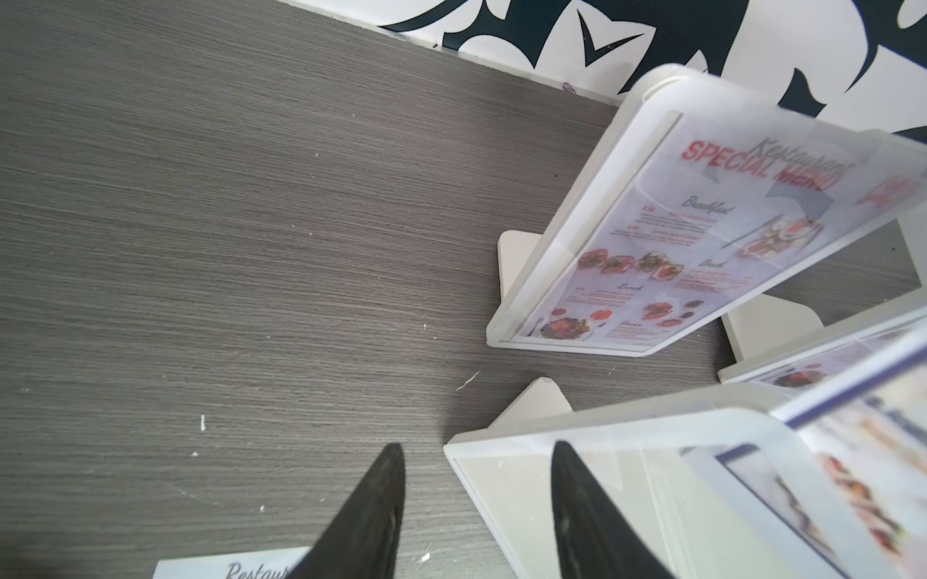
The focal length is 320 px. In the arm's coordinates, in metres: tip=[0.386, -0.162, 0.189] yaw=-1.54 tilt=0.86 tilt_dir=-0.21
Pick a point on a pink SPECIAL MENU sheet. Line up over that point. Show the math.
Pink SPECIAL MENU sheet: at (702, 241)
Spot straight below the gripper: (414, 428)
Error right in the image ≈ 0.135 m
Error up in the image ≈ 0.094 m
Image right, in the arm's axes = (cos(yaw), sin(yaw)) = (cos(-1.54), sin(-1.54)) = (0.031, -1.000)
Image up, in the arm's axes = (-sin(yaw), cos(yaw)) = (1.000, 0.031)
Move = error right × image right + error up × image up = 0.135 × (0.031, -1.000) + 0.094 × (1.000, 0.031) = (0.098, -0.132) m
Goal = tip + move = (0.386, -0.162) + (0.098, -0.132) = (0.484, -0.294) m
Length of the move = √(0.098² + (-0.132)²) = 0.164 m
Lined up already (within 0.02 m)? 0.164 ≥ 0.02, so no
